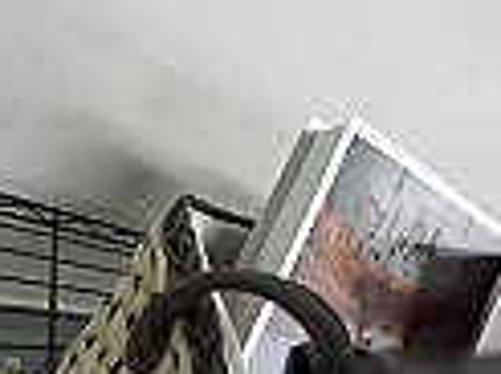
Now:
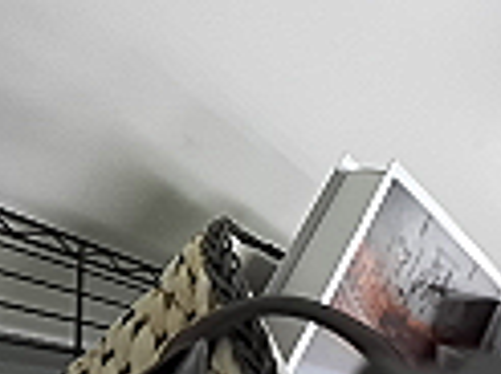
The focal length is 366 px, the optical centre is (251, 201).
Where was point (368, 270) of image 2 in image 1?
[334, 235]
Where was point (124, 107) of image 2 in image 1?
[82, 72]
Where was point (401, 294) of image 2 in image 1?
[378, 258]
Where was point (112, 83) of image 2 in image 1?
[64, 45]
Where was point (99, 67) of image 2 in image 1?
[47, 28]
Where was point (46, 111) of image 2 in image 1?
out of view
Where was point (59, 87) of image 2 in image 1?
[6, 54]
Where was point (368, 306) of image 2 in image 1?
[338, 274]
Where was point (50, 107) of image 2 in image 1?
[1, 77]
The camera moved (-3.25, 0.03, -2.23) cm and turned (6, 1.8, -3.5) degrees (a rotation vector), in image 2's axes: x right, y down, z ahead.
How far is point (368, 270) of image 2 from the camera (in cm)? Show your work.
Match in image 1: (334, 235)
Lens distortion: small
Without the rotation = (334, 235) rotated by (-6, -1.8, 3.5) degrees = (320, 279)
Disparity in x = 320 - 368 = -48 px
Pixels from centre = 320 - 251 = 69 px
Depth = (focal length * move right - pixels from centre * move ahead) / disparity = (366 * (-3.25) - 69 * (-2.23)) / (-48) = (-1189.5 - (-153.87)) / (-48) = -1035.63 / (-48) = 21.6 cm
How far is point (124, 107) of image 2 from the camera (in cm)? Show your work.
Match in image 1: (82, 72)
Lens distortion: small
Without the rotation = (82, 72) rotated by (-6, -1.8, 3.5) degrees = (81, 102)
Disparity in x = 81 - 124 = -43 px
Pixels from centre = 81 - 251 = -170 px
Depth = (focal length * move right - pixels from centre * move ahead) / disparity = (366 * (-3.25) - (-170) * (-2.23)) / (-43) = (-1189.5 - 379.1) / (-43) = -1568.6 / (-43) = 36.5 cm
